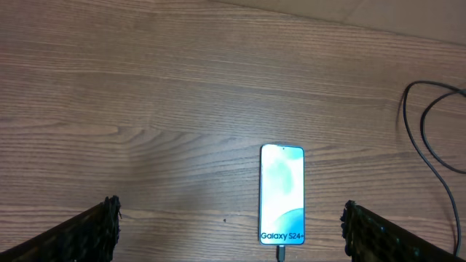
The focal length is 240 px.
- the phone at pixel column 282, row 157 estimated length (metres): 0.155
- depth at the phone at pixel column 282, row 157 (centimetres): 39.4
